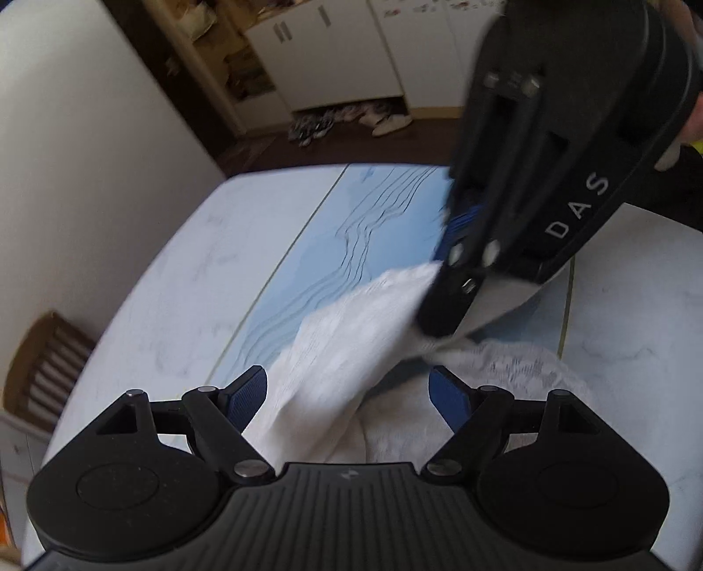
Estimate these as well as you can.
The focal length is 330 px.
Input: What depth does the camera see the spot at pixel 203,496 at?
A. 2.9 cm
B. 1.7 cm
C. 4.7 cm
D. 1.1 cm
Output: C. 4.7 cm
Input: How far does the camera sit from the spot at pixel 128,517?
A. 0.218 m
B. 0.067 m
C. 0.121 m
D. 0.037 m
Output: D. 0.037 m
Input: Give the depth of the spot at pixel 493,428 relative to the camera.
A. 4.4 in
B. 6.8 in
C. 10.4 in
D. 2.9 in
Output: D. 2.9 in
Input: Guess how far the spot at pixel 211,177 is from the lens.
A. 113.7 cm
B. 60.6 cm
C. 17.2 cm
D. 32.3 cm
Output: A. 113.7 cm
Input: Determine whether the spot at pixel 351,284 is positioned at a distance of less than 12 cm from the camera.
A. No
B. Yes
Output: A. No
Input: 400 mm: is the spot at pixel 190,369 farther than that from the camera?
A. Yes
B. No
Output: B. No
